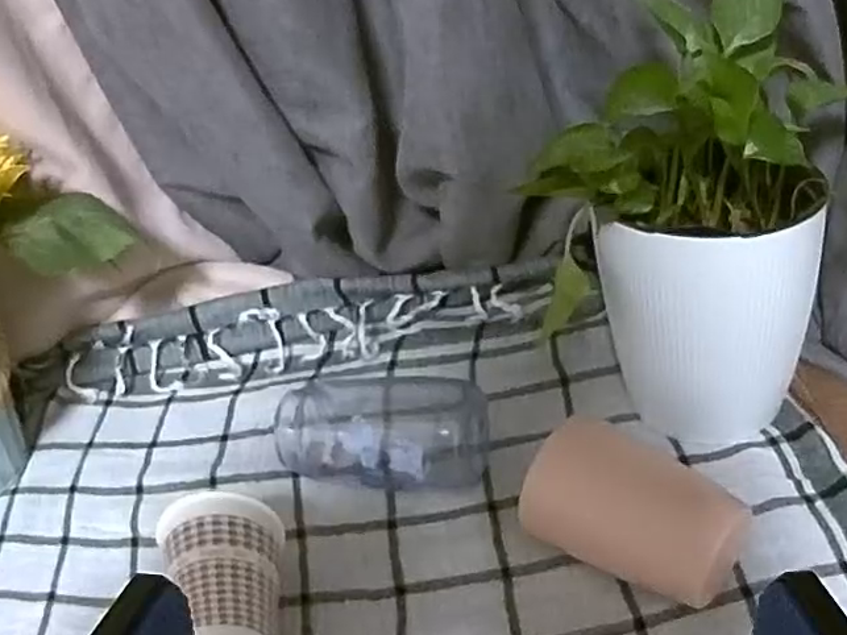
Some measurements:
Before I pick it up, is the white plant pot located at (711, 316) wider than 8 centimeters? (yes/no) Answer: Yes
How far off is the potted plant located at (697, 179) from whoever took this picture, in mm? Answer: ~439 millimeters
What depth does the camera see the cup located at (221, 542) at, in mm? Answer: ~409 millimeters
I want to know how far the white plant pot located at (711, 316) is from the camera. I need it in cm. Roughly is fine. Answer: ~44 centimeters
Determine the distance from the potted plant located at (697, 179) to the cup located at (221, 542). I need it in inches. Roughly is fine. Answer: ~13 inches
